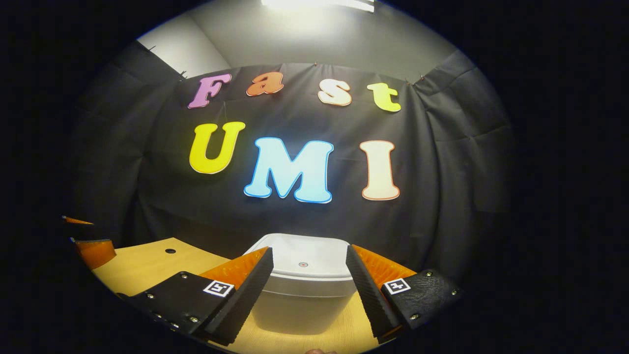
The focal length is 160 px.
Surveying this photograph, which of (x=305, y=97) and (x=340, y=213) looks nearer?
(x=340, y=213)

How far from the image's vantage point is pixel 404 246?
0.562 m

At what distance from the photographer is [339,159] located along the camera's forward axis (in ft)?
2.076

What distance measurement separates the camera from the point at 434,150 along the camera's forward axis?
630 millimetres

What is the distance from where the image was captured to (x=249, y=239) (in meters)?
0.561

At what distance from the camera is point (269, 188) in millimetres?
600

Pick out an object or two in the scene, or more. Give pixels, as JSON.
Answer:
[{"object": "bin", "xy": [304, 295]}]

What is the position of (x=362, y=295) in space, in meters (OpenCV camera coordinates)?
(0.036, 0.092, 0.078)

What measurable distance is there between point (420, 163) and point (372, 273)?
741 millimetres

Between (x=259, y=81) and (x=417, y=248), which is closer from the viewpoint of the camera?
(x=417, y=248)

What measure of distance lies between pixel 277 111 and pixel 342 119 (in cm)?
31.3

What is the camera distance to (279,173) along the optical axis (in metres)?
0.614

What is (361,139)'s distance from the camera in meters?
0.654

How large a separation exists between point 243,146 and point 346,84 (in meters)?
0.681

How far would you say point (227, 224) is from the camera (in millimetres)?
568

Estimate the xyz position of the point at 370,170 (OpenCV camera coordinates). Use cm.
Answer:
(24.4, -4.7, 62.0)

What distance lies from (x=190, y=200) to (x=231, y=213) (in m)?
0.251

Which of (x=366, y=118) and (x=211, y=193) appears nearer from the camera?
(x=211, y=193)
